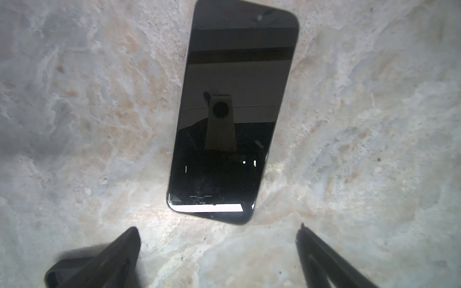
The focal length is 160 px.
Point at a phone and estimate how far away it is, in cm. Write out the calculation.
Position in the image: (232, 112)
Edges: (180, 100), (276, 120)
Span in pixels = sqrt((276 - 180)^2 + (120 - 100)^2) = 98 px
True span: about 6.9 cm
Distance = focal length * true span / span in pixels = 160 * 6.9 / 98 = 11.3 cm
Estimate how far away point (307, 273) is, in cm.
8.4
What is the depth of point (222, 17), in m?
0.104
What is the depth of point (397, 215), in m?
0.138
